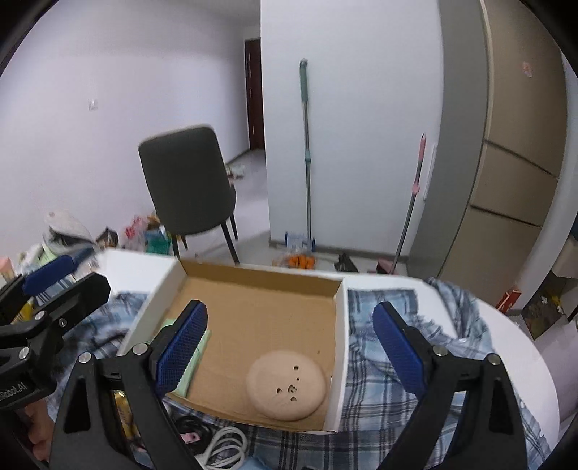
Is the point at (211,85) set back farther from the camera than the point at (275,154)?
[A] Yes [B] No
A
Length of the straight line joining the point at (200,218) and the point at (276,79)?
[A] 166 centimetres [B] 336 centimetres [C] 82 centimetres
C
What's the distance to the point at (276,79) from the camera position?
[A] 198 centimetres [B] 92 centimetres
B
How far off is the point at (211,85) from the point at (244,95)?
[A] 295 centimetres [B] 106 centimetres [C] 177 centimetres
B
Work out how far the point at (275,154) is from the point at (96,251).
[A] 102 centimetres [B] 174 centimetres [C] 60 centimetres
A
